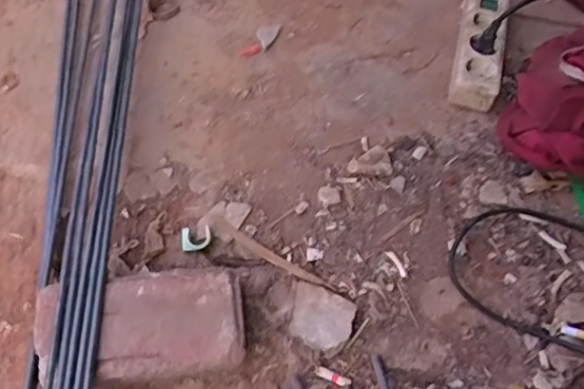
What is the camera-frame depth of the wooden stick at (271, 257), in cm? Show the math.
Edge pixels: (212, 216), (333, 290)
Actual size parallel to the image plane ≈ 15.9 cm
Size in pixels = √((333 − 212)² + (290 − 216)²) = 142 px
Focal length ≈ 560 px
Distance = focal length × actual size ÷ size in pixels = 560 × 15.9 ÷ 142 = 62.7 cm
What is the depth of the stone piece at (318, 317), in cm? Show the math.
Edge pixels: (293, 309), (352, 330)
Actual size parallel to the image plane ≈ 6.7 cm
Size in pixels = √((352 − 293)² + (330 − 309)²) = 63 px
Distance = focal length × actual size ÷ size in pixels = 560 × 6.7 ÷ 63 = 59.6 cm
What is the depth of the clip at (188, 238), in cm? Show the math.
Edge pixels: (181, 238), (211, 238)
Actual size parallel to the image plane ≈ 3.5 cm
Size in pixels = 211 − 181 = 30 px
Distance = focal length × actual size ÷ size in pixels = 560 × 3.5 ÷ 30 = 65.3 cm
